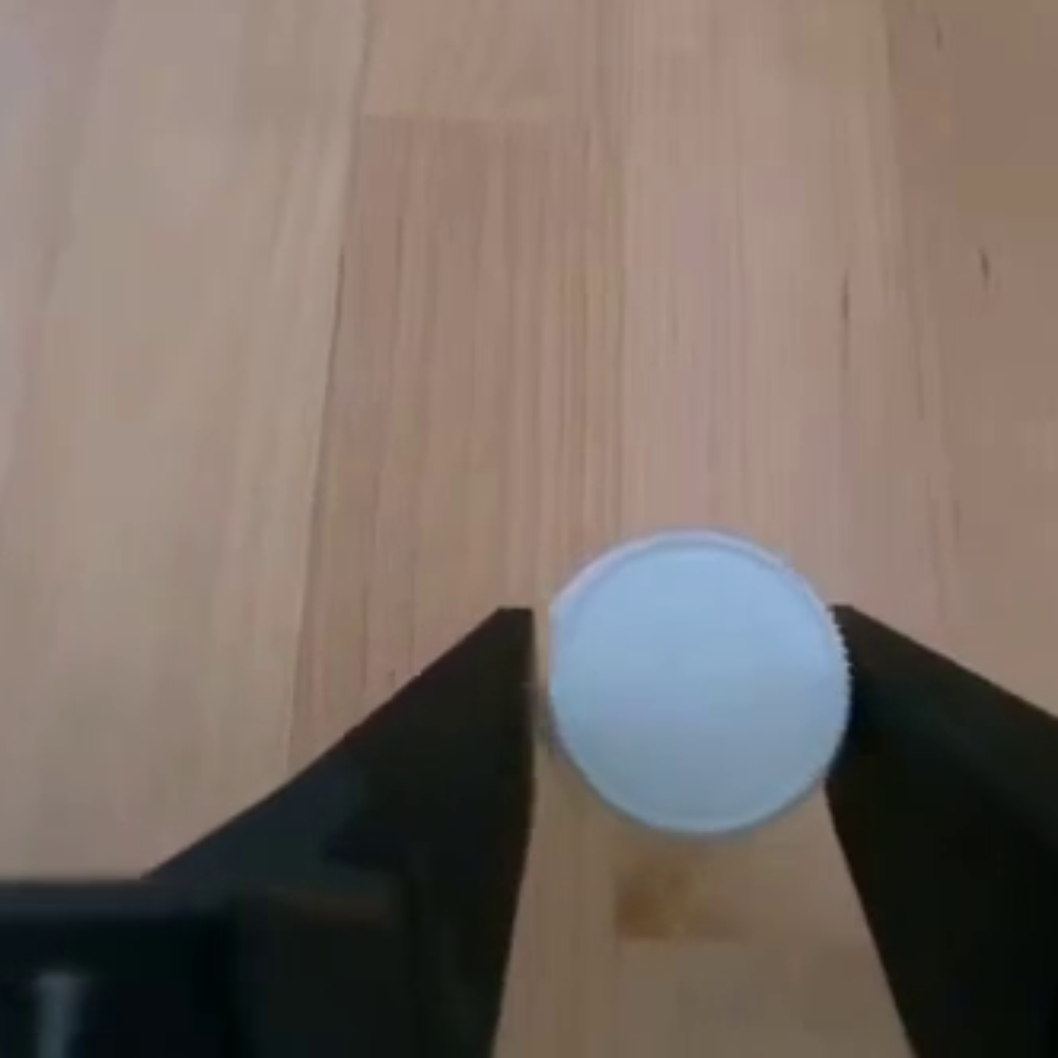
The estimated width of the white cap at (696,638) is 2.5 centimeters.
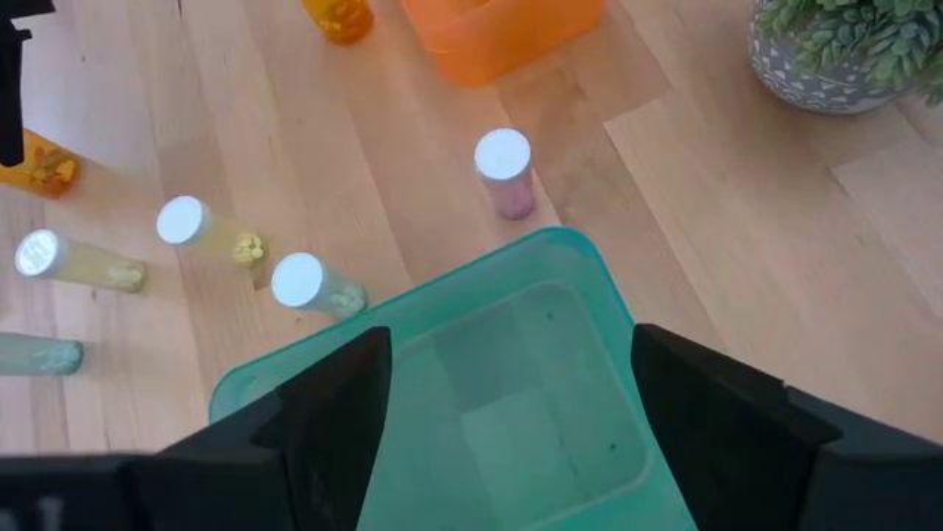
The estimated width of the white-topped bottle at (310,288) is 2.3 centimeters.
